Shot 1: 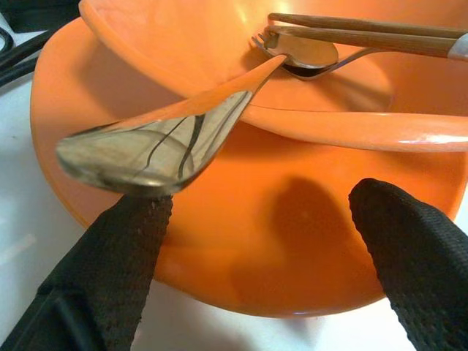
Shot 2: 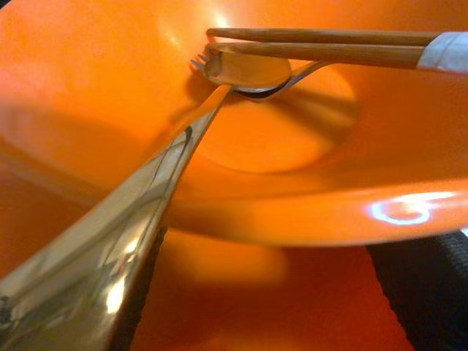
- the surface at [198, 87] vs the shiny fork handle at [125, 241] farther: The surface at [198, 87]
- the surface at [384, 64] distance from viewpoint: 0.09 m
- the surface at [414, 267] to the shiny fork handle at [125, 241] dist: 0.06 m
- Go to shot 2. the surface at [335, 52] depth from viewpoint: 0.10 m
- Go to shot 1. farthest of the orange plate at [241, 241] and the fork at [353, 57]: The fork
